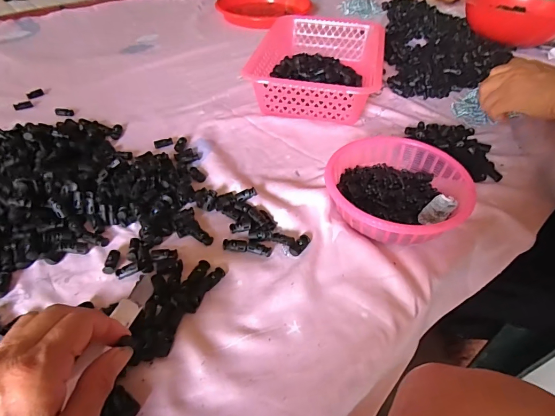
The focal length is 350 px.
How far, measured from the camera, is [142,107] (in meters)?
0.608

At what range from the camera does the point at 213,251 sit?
1.291 feet

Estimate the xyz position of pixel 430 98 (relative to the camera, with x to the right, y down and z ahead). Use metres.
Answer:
(0.276, -0.196, 0.647)

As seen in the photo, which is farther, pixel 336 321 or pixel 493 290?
pixel 493 290

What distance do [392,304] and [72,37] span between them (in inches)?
33.47

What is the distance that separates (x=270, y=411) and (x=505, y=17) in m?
0.894

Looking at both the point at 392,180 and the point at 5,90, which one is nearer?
the point at 392,180

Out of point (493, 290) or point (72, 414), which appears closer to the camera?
point (72, 414)

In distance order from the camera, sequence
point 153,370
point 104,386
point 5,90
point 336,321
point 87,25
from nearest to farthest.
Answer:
point 104,386 → point 153,370 → point 336,321 → point 5,90 → point 87,25

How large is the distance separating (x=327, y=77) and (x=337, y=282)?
395 mm

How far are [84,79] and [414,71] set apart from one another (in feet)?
2.019

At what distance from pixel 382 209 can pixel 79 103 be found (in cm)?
52.5

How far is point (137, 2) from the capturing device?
96.0 cm

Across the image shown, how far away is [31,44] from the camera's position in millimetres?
768

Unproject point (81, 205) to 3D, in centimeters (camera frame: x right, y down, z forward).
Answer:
(-23.2, -0.2, 42.4)

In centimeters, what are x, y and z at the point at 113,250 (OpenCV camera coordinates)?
(-17.8, 4.7, 38.8)

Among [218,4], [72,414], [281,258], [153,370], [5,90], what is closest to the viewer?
[72,414]

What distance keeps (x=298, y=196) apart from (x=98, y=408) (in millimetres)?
309

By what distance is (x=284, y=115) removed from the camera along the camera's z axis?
1.939 ft

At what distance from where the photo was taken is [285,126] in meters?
0.577

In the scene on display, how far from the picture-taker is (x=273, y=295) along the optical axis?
1.175 ft

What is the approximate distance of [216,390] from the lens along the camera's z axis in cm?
29.3

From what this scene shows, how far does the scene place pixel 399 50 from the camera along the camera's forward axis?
0.752 metres
